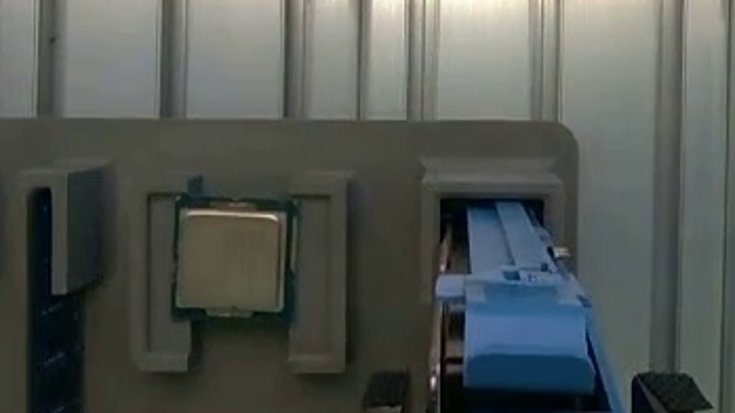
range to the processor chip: 247 mm
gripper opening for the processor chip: 33 mm
